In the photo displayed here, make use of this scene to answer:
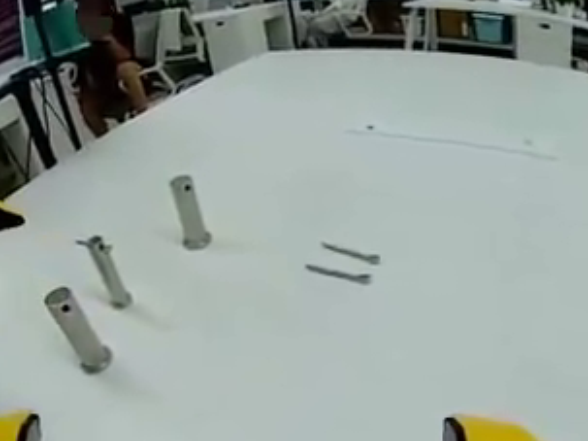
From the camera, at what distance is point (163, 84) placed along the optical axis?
8.000 feet

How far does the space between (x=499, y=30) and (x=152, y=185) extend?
4977 millimetres

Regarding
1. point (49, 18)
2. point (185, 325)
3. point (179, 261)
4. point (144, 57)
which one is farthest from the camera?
point (144, 57)

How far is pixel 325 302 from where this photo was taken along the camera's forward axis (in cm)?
29.0

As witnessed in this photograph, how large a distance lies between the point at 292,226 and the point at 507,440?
279 mm

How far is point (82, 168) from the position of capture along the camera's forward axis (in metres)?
0.58

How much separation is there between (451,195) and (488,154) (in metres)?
0.12

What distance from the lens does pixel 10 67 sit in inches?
23.11

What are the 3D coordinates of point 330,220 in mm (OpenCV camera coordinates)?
(34, 0, 377)

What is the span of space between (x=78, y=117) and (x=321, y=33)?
9.260 feet

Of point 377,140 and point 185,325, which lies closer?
point 185,325

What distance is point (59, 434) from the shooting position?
0.20 metres

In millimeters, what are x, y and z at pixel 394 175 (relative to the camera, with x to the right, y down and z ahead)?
(110, -48, 436)

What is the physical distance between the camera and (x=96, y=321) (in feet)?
0.96

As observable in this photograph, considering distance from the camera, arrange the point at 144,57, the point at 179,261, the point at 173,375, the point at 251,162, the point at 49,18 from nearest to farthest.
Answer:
the point at 173,375
the point at 179,261
the point at 251,162
the point at 49,18
the point at 144,57

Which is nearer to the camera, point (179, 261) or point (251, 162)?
point (179, 261)

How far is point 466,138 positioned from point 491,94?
0.24m

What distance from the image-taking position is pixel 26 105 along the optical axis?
0.76m

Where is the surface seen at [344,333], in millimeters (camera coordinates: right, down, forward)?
(35, 74, 264)

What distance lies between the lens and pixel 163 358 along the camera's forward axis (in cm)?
25.6

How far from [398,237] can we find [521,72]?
70.9 centimetres

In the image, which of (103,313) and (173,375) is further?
(103,313)

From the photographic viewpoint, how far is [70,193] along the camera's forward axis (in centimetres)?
50.6
